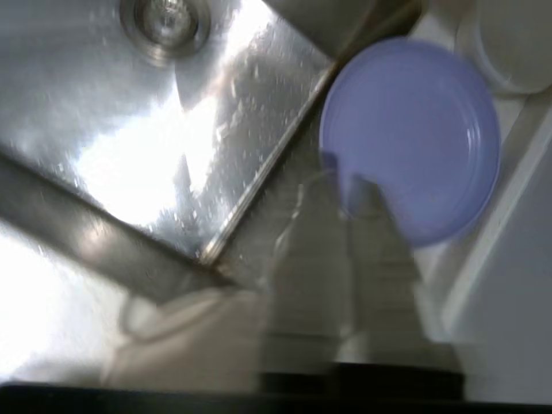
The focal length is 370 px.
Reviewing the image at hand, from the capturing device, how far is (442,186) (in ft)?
1.179

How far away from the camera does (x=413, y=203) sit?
357 millimetres

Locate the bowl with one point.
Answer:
[519, 46]

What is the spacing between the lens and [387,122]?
0.356 meters

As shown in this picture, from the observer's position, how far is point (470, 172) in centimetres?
35.8

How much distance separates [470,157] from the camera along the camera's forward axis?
0.359 metres

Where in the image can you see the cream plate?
[183,339]

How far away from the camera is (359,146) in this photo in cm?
35.6

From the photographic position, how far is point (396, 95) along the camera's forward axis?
354 millimetres
